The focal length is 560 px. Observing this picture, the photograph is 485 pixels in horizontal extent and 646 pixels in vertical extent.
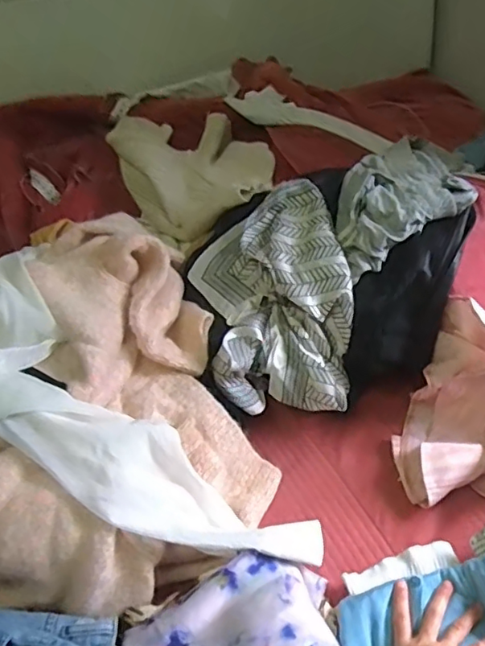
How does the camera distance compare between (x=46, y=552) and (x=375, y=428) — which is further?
(x=375, y=428)

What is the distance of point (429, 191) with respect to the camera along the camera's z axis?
2.549ft

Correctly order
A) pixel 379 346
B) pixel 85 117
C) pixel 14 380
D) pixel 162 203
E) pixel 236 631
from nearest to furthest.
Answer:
pixel 236 631 < pixel 14 380 < pixel 379 346 < pixel 162 203 < pixel 85 117

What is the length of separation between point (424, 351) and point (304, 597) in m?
0.372

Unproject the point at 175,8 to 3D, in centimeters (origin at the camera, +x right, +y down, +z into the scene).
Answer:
(-19.5, -95.3, 175.2)

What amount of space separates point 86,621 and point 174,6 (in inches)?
67.09

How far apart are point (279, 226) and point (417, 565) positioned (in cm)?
51.7

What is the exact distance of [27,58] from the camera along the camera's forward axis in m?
1.492

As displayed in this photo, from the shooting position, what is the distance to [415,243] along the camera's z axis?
78.5cm

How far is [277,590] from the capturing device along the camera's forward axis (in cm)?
59.9

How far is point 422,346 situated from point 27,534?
54.9 centimetres

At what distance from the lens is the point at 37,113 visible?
1.113 metres

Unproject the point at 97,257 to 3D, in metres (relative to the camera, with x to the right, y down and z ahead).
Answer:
(-0.198, -0.090, 0.808)

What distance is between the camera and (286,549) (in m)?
0.624

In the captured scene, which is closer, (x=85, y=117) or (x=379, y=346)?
(x=379, y=346)

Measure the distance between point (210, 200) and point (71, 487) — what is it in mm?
542

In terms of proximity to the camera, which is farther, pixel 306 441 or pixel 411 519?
pixel 306 441

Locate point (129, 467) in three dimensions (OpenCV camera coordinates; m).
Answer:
(-0.126, 0.165, 0.650)

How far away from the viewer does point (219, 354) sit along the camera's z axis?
0.815m

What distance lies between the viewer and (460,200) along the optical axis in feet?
2.516

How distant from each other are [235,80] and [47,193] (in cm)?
45.8

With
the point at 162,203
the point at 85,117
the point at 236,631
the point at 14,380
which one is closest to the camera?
the point at 236,631

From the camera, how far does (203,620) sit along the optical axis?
23.34 inches
